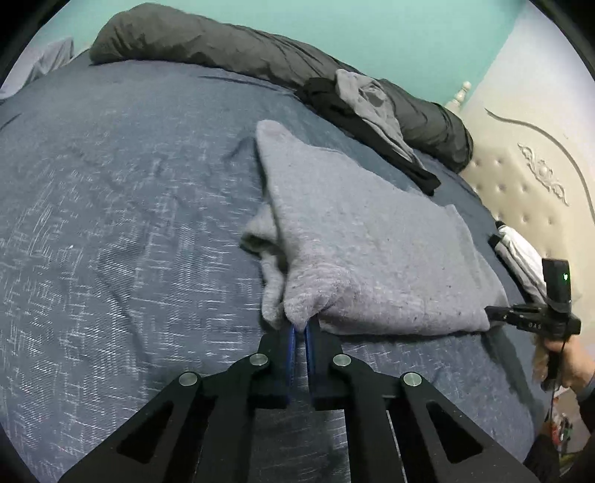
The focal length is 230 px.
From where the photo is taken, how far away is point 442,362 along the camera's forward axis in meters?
0.197

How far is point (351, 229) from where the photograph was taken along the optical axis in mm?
203

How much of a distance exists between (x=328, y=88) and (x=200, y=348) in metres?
0.722

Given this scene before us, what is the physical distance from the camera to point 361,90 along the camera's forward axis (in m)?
0.598

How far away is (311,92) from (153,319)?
67.1 centimetres

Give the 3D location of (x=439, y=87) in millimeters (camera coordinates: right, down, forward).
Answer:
(842, -971, 887)

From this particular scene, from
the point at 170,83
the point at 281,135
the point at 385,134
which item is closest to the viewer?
the point at 281,135

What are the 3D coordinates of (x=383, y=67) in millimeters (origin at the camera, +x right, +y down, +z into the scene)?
(439, -941, 817)

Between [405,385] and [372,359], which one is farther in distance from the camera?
[372,359]

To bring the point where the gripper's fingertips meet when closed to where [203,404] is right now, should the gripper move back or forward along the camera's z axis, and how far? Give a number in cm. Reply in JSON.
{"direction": "back", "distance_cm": 7.4}

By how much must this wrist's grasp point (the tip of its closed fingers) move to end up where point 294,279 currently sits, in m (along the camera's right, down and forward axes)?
(-0.001, -0.018, 0.002)

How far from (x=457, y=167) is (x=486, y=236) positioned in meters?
0.518

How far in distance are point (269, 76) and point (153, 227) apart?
711 mm

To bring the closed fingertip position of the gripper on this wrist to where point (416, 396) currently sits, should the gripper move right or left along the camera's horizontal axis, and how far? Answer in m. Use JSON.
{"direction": "right", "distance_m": 0.037}

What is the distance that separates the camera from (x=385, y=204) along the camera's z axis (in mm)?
297

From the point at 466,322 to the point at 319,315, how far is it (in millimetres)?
224

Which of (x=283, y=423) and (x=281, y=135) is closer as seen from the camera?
(x=283, y=423)

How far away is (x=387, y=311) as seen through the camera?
15.1cm

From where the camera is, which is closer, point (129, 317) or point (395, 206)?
point (129, 317)

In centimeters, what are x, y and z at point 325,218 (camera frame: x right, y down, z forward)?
(2.4, -2.8, 19.1)

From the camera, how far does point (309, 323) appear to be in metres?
0.108

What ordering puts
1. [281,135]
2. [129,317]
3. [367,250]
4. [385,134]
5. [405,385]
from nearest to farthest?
[405,385]
[129,317]
[367,250]
[281,135]
[385,134]

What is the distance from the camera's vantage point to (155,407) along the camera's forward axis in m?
0.046

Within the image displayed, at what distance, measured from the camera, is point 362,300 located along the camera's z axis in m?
0.140

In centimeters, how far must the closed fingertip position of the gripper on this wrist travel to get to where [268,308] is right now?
2.5

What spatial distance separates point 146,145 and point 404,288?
306 millimetres

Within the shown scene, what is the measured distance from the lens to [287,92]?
0.582 m
